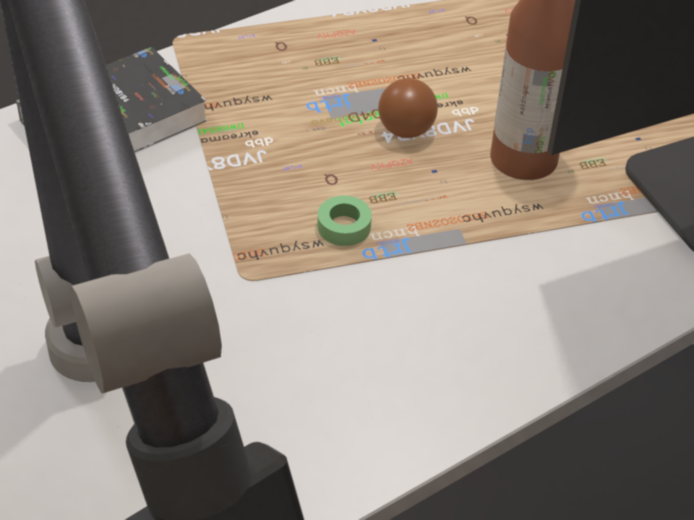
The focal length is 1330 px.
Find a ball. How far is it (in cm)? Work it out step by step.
Position in the image: (408, 107)
Edge pixels: (378, 107), (437, 107)
Span in pixels = 437 - 378 = 59 px
Physical span ≈ 6.5 cm
Distance from the camera = focal length × physical span / span in pixels = 1330 × 6.5 / 59 = 146.5 cm
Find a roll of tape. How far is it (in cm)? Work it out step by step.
Position in the image: (344, 231)
Edge pixels: (317, 221), (371, 221)
Span in pixels = 371 - 317 = 54 px
Physical span ≈ 5.5 cm
Distance from the camera = focal length × physical span / span in pixels = 1330 × 5.5 / 54 = 135.5 cm
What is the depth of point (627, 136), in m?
1.51
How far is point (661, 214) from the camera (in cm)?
141.7
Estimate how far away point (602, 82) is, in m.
1.23
